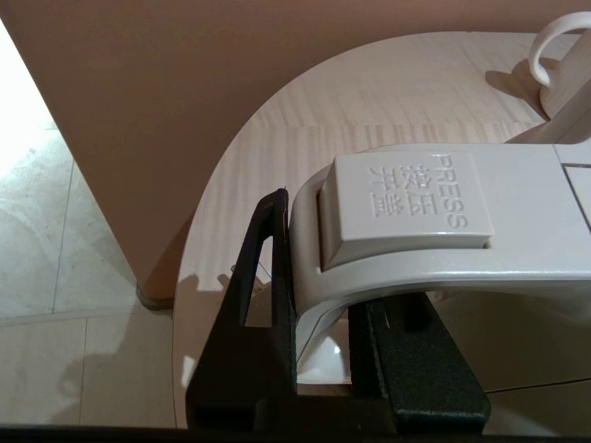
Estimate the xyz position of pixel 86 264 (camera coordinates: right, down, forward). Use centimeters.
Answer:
(-54.4, 11.1, 100.7)

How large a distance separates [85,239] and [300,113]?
0.939 m

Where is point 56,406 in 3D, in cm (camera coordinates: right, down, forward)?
(-53.2, 41.2, 85.0)

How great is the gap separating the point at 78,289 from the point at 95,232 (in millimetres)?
161

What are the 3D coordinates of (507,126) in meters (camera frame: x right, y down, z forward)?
(0.172, -0.078, 0.325)

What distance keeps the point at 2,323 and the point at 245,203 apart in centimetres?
97.6

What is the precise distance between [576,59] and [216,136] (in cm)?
38.9

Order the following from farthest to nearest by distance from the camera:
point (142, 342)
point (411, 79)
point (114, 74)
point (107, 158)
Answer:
point (142, 342) > point (107, 158) > point (114, 74) > point (411, 79)

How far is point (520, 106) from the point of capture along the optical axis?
338mm

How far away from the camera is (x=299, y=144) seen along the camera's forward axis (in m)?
0.286

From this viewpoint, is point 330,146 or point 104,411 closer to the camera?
point 330,146

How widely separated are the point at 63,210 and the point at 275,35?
3.028ft

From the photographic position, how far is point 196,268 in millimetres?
236

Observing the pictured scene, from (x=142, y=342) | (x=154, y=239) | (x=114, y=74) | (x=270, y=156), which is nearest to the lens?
(x=270, y=156)

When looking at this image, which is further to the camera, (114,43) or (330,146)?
(114,43)

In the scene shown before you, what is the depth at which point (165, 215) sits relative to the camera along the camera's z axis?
68.1 cm

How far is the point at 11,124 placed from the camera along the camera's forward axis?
3.843ft

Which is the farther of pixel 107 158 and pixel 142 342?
pixel 142 342

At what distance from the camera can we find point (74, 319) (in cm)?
94.1

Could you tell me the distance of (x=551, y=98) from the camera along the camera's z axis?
1.121 feet

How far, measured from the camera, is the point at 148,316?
0.966 metres

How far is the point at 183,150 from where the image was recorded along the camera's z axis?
0.540m

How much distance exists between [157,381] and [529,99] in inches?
35.28
